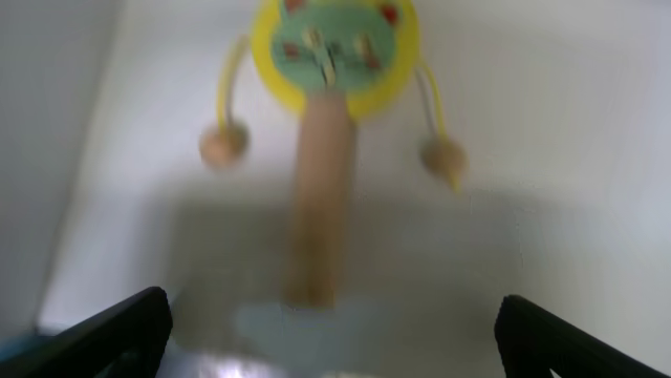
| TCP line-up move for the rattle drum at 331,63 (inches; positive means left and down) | [0.1, -2.3] |
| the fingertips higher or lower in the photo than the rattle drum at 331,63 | lower |
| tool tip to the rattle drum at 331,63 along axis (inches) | 1.8 |
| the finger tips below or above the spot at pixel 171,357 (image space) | above |
